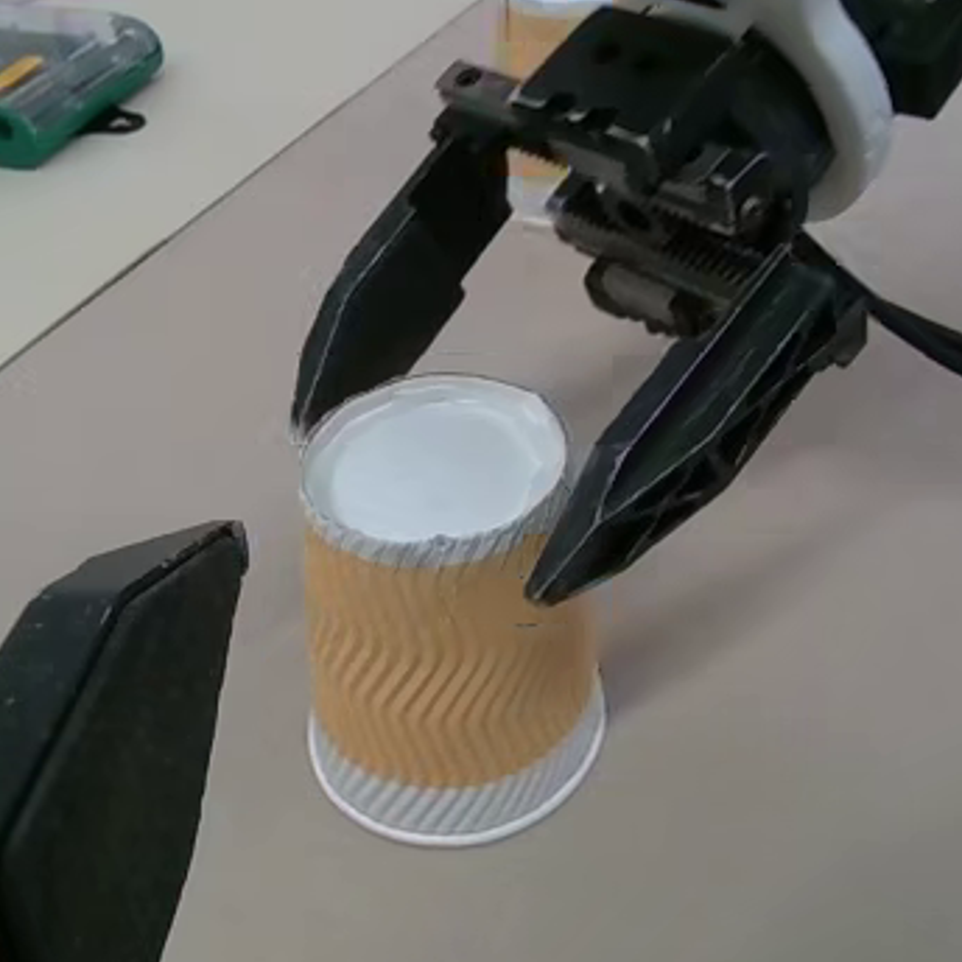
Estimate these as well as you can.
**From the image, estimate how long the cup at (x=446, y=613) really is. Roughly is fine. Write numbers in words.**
ten centimetres

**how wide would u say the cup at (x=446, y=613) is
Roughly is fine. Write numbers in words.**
five centimetres

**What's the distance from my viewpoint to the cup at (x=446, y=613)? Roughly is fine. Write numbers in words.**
nineteen centimetres

